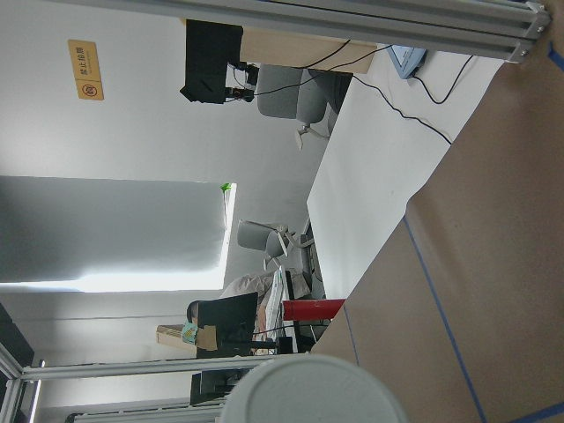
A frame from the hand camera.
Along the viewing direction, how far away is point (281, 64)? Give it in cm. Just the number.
120
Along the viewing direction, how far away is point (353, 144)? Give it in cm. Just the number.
135
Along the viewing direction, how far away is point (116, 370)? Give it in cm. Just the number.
128
